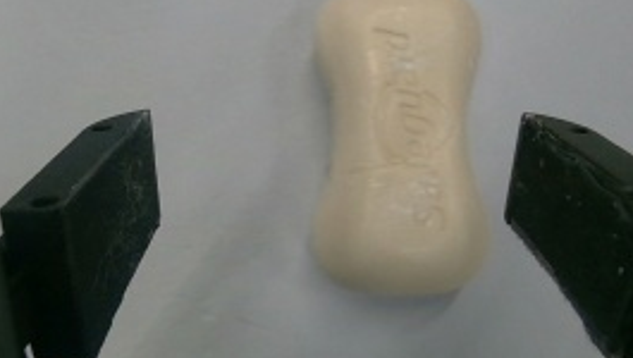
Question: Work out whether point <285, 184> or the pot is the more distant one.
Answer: I don't see a pot.

Question: Do you have the soap in sight?
Answer: yes

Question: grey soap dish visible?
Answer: no

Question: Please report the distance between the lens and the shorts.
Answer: I can't spot any shorts.

